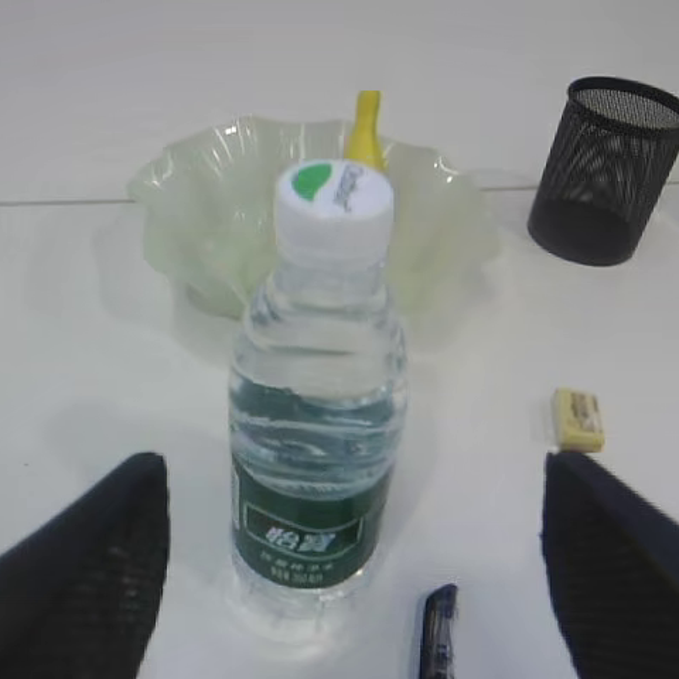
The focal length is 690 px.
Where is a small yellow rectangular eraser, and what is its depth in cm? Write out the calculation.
Location: (579, 419)
Endpoints: (552, 422), (600, 418)
Span in the image = sqrt((600 - 552)**2 + (422 - 418)**2) = 48 px
Actual span ~ 2.4 cm
Depth = focal length * actual span / span in the image = 690 * 2.4 / 48 = 34.5 cm
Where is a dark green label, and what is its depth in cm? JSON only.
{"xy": [311, 526], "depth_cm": 23.2}
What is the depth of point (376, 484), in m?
0.232
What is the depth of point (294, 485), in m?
0.220
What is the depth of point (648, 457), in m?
0.362
